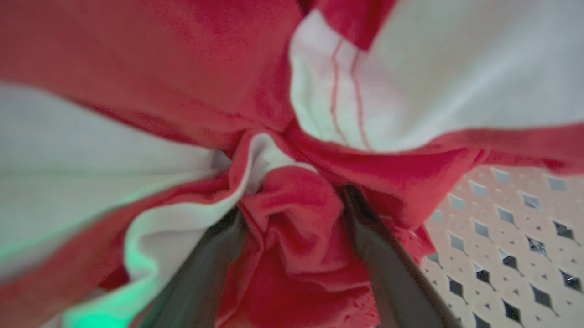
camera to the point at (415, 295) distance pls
5.8 centimeters
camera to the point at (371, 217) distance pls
8.4 centimeters
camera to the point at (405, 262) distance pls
6.7 centimeters
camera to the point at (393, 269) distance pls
6.6 centimeters
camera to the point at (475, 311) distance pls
7.8 centimeters
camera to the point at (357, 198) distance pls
9.1 centimeters
